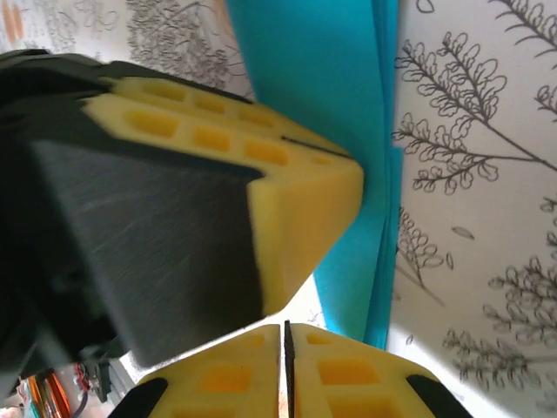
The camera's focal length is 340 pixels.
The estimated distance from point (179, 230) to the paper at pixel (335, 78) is 5.7 cm.
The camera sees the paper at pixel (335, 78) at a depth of 8.9 cm.
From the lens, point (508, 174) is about 6.9 cm away.
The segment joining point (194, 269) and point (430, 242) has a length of 5.7 cm.
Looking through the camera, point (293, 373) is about 7.1 cm away.
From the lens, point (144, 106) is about 7.0 cm away.
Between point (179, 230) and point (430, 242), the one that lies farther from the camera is point (430, 242).
